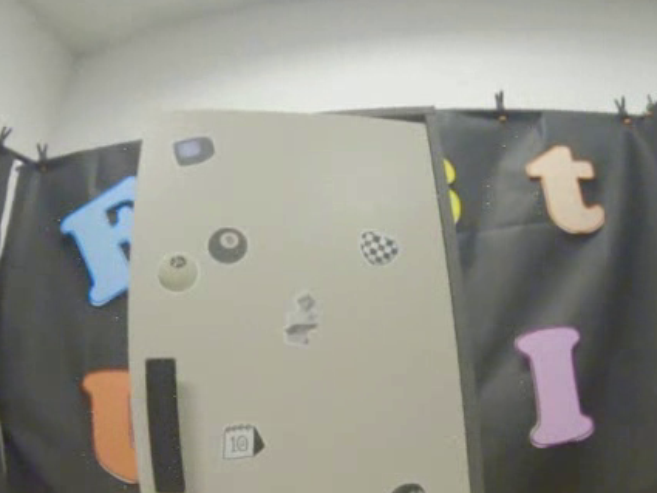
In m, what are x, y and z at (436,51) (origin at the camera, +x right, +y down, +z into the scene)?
(0.402, -0.905, 1.855)

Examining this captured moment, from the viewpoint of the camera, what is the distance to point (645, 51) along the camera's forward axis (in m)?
1.72

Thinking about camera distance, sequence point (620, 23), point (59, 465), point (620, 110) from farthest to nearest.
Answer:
point (620, 23) > point (620, 110) > point (59, 465)

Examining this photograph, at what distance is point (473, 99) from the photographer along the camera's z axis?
1.71 metres

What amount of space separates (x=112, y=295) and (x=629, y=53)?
213.9 centimetres

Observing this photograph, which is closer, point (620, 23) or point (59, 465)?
point (59, 465)

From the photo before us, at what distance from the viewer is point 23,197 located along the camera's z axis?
47.94 inches

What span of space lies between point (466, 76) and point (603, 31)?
0.75 metres

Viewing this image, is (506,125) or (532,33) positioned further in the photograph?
(532,33)

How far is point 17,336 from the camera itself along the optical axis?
3.403 ft

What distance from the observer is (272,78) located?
6.387 ft

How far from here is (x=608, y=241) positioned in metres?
1.05

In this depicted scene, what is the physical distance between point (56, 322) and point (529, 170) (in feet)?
3.93

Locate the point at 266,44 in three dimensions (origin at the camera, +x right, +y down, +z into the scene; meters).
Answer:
(-0.281, -1.025, 2.052)

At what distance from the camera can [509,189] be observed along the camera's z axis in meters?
1.15

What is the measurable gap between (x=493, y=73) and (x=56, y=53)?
205.3 centimetres

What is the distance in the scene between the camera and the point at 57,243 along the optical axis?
1.16 m

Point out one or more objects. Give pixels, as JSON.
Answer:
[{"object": "shoe cabinet", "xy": [311, 397]}, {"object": "dark vertical handle", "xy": [164, 427]}]
